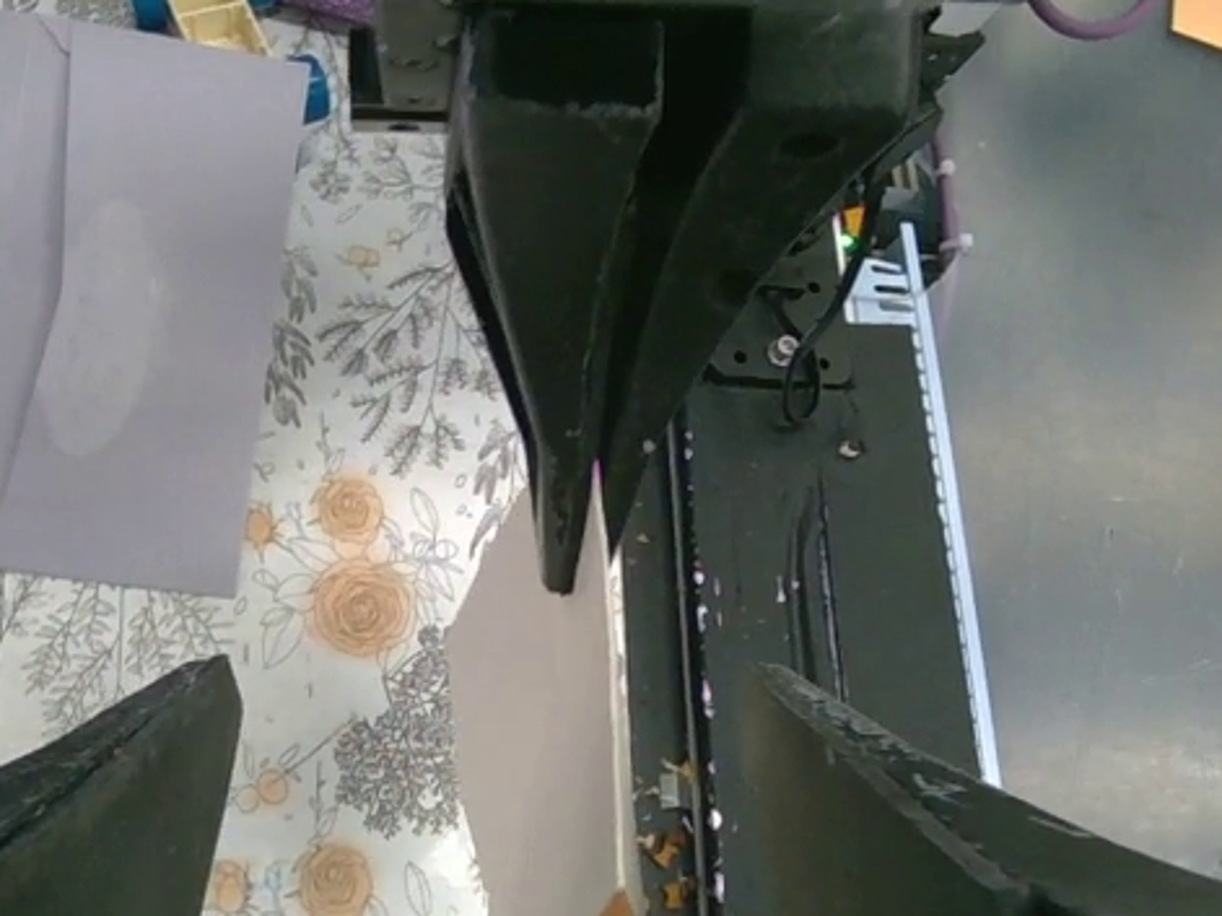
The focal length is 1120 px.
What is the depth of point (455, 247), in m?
0.214
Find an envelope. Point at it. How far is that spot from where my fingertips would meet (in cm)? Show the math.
Where the fingertips would meet: at (476, 690), depth ≈ 14.9 cm
Envelope: at (63, 258), depth ≈ 43.5 cm
Forward = object depth - fingertip depth = 43.5 - 14.9 = 28.6 cm
Right of the fingertips ≈ -16.6 cm
Down from the fingertips ≈ -13.3 cm
Distance = √(forward² + right² + down²) = √(28.6² + (-16.6)² + (-13.3)²) = 35.6 cm
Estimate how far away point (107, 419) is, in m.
0.433
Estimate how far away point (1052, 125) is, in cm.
59.5
